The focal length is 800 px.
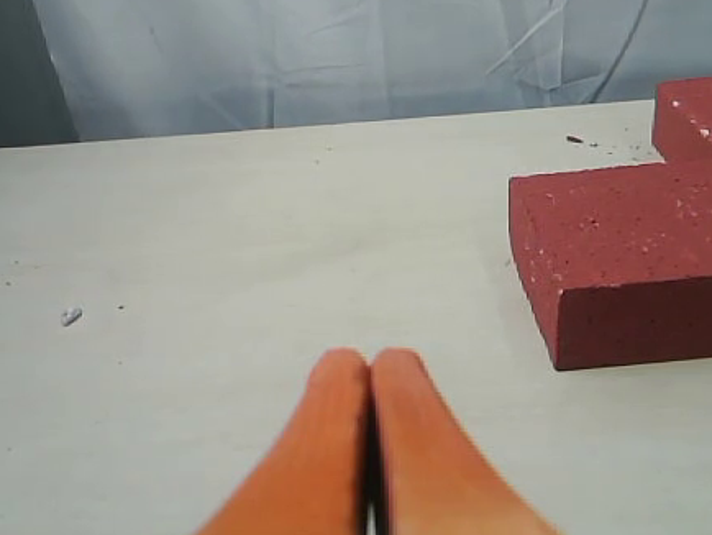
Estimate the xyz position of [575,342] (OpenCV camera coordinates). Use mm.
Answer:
(106, 36, 395)

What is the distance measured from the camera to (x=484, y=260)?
48.8 cm

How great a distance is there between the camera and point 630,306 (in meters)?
0.384

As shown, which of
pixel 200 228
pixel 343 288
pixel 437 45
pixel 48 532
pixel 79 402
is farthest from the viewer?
pixel 437 45

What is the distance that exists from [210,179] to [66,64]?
209 millimetres

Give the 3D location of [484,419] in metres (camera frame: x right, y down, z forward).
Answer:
(0.059, 0.069, 0.380)

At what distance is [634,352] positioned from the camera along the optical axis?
0.399 metres

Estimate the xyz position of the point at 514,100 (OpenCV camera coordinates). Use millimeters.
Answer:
(142, -149, 714)

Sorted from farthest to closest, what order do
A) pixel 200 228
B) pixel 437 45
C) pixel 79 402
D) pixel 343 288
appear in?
pixel 437 45
pixel 200 228
pixel 343 288
pixel 79 402

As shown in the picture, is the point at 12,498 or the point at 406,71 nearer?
the point at 12,498

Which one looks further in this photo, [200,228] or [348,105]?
[348,105]

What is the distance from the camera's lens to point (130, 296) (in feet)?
1.613

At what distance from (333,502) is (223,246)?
45.9cm

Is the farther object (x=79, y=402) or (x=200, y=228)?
(x=200, y=228)

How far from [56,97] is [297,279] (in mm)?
383

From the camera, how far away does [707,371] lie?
39.3 cm

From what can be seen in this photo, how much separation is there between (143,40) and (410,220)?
319mm

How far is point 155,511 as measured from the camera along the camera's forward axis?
35.4 cm

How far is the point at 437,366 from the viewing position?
41.3 centimetres

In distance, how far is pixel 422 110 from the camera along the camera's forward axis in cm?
72.0

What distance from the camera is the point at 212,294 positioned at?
1.593 feet

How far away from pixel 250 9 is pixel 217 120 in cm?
10.9

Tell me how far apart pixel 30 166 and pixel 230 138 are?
16.4 cm
